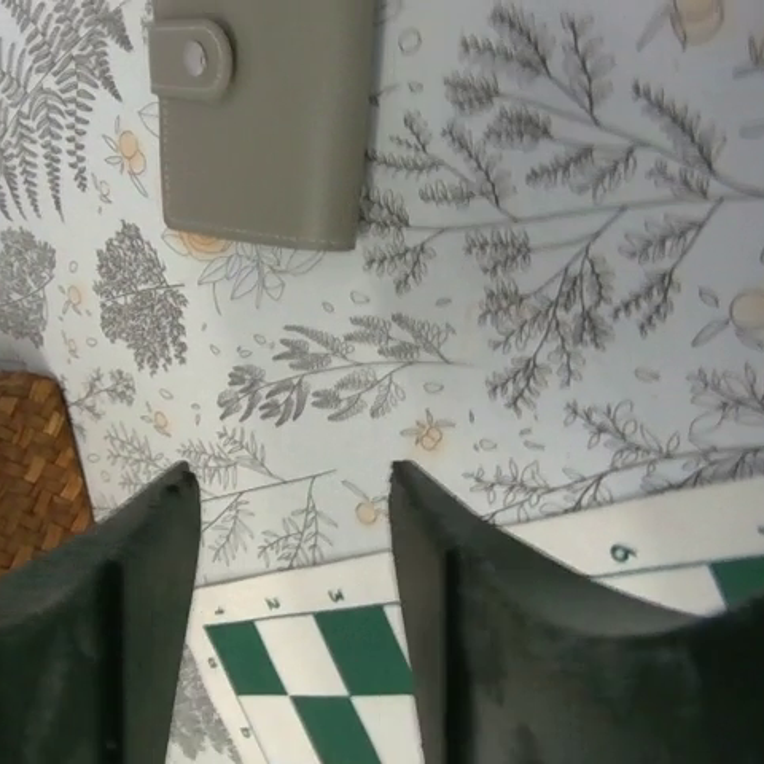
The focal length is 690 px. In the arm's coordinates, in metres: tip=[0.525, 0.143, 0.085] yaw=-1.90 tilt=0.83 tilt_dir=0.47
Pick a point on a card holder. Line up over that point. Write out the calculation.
Card holder: pixel (261, 120)
Where the gripper would land: (459, 382)
Error right in the picture: about -0.055 m
Error up in the picture: about 0.075 m
Picture right, in the arm's axes = (cos(yaw), sin(yaw)) = (cos(-1.90), sin(-1.90)) = (-0.323, -0.946)
Picture up, in the arm's axes = (-sin(yaw), cos(yaw)) = (0.946, -0.323)
Move = error right * picture right + error up * picture up = -0.055 * (-0.323, -0.946) + 0.075 * (0.946, -0.323) = (0.089, 0.028) m
Target = tip + move = (0.525, 0.143) + (0.089, 0.028) = (0.614, 0.171) m
Length of the move = sqrt(0.089^2 + 0.028^2) = 0.093 m
Already lined up (within 0.02 m)? 0.093 >= 0.02, so no
